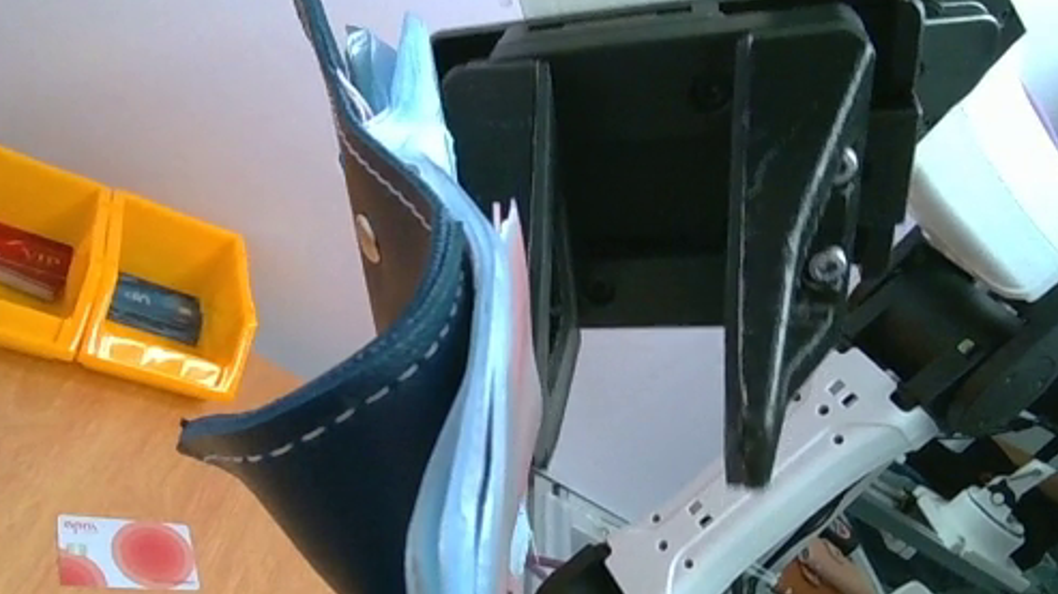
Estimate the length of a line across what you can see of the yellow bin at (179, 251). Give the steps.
Actual size ≈ 12.1 cm
Opposite edges: (100, 278), (255, 320)
Size in the image = √((255 − 100)² + (320 − 278)²) = 161 px
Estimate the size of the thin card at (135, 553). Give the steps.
Actual size ≈ 8.3 cm
Opposite edges: (59, 550), (194, 556)
Size in the image = √((194 − 59)² + (556 − 550)²) = 135 px
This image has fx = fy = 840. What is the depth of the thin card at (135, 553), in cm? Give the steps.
Depth = focal length × actual size ÷ size in the image = 840 × 8.3 ÷ 135 = 51.6 cm
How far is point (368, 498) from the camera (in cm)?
7.4
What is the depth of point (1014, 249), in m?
0.373
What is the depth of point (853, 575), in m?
1.013
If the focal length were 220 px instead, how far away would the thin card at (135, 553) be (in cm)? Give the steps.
Depth = focal length × actual size ÷ size in the image = 220 × 8.3 ÷ 135 = 13.5 cm
